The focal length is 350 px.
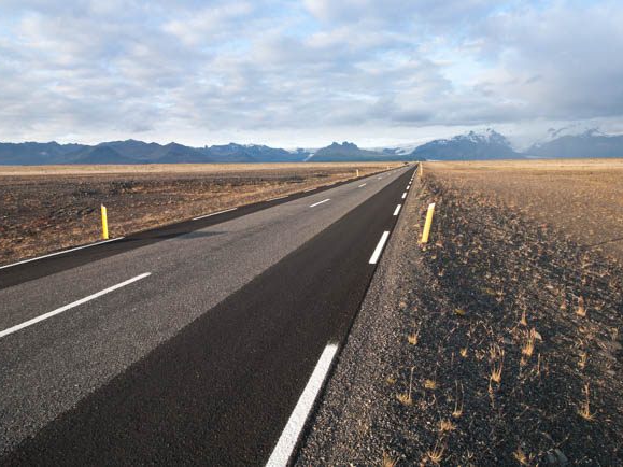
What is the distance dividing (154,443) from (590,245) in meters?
12.6

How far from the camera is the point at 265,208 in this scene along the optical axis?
1713cm

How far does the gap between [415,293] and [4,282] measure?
7707 millimetres

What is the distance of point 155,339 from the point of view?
4.40 m

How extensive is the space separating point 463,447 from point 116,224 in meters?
15.4

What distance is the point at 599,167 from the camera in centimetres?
7583

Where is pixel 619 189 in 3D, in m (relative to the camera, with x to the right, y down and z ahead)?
(23.18, -3.29, 27.60)

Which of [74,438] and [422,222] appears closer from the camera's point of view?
[74,438]

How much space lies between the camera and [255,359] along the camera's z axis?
396 centimetres

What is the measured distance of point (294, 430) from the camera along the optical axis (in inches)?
116

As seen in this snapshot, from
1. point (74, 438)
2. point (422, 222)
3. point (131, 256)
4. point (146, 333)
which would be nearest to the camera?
point (74, 438)

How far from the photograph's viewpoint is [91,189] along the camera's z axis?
31.6 meters

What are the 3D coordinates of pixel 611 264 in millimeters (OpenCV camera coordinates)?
(7426, 764, 9054)

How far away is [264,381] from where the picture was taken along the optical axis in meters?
3.58

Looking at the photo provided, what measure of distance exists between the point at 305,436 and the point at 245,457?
50 cm

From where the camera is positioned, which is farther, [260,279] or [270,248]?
[270,248]

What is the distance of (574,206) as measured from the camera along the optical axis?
19.3 meters

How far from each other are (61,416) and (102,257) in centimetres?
609

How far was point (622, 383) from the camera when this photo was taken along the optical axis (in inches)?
157

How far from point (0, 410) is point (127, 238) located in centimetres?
831

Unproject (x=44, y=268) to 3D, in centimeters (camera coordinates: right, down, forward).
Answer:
(-586, 77, 754)

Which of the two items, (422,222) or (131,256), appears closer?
(131,256)

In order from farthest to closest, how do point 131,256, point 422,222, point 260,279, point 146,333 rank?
point 422,222, point 131,256, point 260,279, point 146,333
